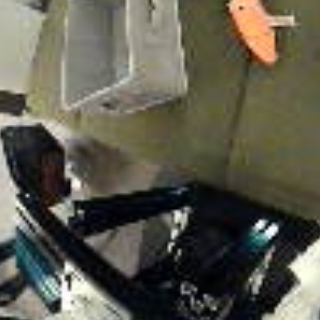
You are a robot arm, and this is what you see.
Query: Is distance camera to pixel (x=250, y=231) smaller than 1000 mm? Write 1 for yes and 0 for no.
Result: 1
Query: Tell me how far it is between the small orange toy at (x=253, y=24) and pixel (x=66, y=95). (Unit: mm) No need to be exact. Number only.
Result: 437
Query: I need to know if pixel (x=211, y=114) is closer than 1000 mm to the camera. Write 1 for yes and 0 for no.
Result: 1
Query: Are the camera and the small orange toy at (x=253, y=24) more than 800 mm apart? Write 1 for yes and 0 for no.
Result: 0
